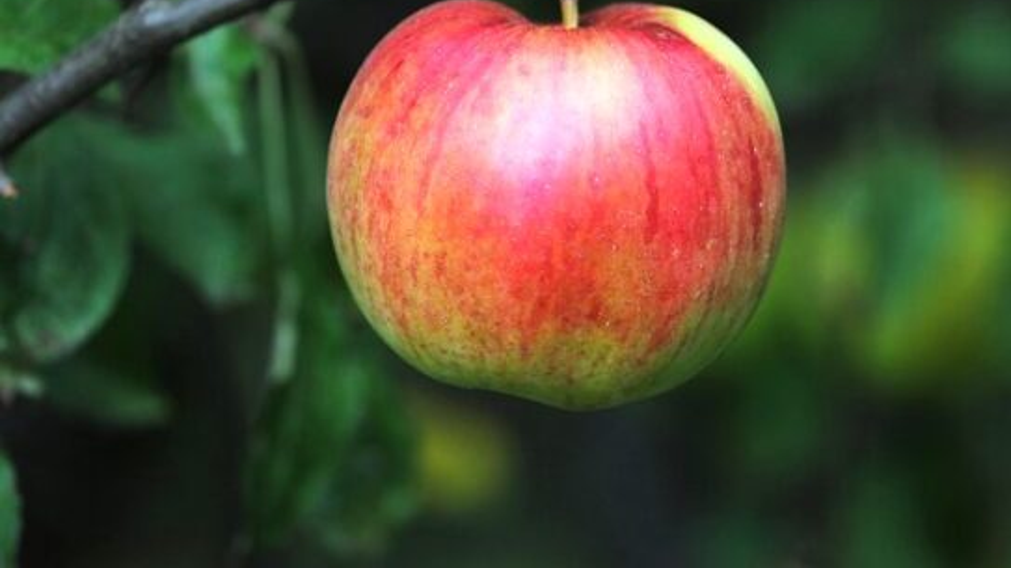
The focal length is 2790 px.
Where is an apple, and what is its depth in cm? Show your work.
Pixel: (557, 200)
Edge pixels: (326, 189), (781, 211)
Span in the image = √((781 - 326)² + (211 - 189)²) = 456 px
True span ≈ 7.4 cm
Depth = focal length · true span / span in the image = 2790 · 7.4 / 456 = 45.3 cm
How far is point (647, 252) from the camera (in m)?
0.453
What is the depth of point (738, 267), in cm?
46.6
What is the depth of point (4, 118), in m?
0.489
